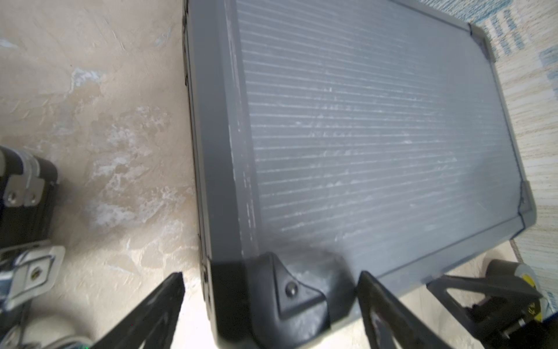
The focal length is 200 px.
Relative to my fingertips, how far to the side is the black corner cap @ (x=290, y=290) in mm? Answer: right by 8
